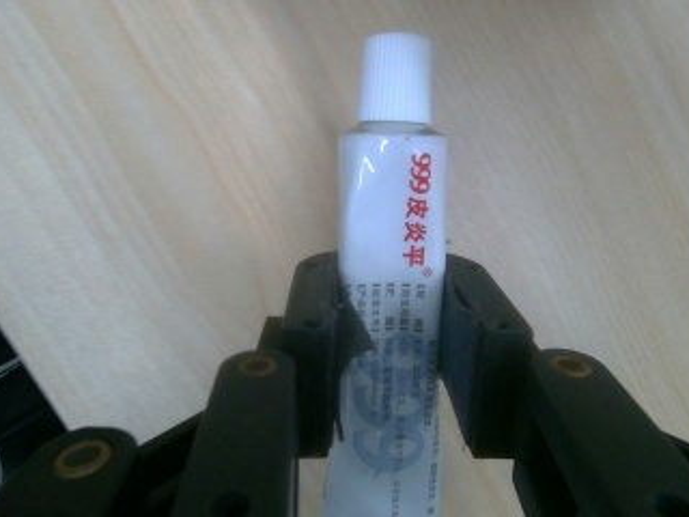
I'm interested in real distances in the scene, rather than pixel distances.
- d(the spot at pixel 664,225, the spot at pixel 265,380): 136 mm
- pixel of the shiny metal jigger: can't see any shiny metal jigger
- nearest to cam (the spot at pixel 44,35|the spot at pixel 317,393): the spot at pixel 317,393
- range to the white tube seen at 392,216: 91 mm
